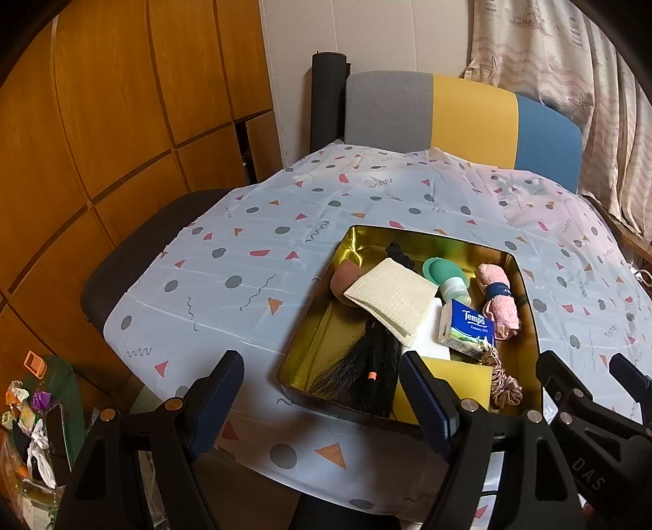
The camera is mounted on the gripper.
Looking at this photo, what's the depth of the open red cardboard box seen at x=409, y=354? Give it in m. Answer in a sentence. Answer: I can't answer that: there isn't an open red cardboard box in the photo.
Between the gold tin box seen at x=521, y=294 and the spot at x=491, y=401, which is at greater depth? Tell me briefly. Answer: The gold tin box seen at x=521, y=294.
